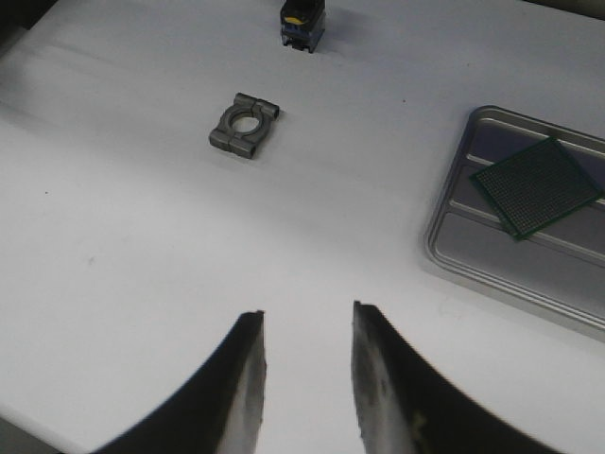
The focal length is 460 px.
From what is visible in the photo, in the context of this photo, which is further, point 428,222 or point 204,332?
point 428,222

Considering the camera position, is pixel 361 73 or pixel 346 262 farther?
pixel 361 73

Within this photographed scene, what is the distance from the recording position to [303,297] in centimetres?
32.3

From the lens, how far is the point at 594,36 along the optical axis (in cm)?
41.6

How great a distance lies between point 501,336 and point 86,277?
0.947 ft

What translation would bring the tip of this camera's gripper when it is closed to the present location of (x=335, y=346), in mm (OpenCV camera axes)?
(20, 54, 192)

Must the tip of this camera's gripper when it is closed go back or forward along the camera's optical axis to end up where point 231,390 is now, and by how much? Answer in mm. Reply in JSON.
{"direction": "back", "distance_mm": 38}

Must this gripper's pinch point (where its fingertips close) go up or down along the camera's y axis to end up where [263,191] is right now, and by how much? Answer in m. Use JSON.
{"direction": "up", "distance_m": 0.051}

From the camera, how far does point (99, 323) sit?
32.2 cm

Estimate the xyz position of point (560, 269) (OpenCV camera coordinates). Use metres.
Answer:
(0.179, 0.036, 0.323)

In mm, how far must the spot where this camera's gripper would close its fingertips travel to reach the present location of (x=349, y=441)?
199

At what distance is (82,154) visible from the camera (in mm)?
384

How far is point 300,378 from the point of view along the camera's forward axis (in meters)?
0.300

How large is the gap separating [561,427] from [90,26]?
501 mm

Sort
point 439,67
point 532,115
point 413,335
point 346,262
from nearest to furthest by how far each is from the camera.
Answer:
1. point 413,335
2. point 346,262
3. point 532,115
4. point 439,67

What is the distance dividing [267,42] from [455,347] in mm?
305

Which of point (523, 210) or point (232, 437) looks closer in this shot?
point (232, 437)

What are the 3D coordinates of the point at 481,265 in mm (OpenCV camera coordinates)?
(127, 34, 327)

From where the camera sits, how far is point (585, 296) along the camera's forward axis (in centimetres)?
31.4

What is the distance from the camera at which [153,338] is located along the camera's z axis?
315 millimetres

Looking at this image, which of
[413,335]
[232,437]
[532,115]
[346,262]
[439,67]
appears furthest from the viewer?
[439,67]

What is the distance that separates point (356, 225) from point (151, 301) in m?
0.156

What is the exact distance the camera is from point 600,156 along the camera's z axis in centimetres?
36.0

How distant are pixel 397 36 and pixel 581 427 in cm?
33.5

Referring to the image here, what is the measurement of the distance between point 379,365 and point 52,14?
0.505 meters

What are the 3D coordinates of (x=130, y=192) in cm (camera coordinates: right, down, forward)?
(-13.2, -1.9, 36.6)

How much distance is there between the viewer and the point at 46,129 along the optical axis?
39.8 cm
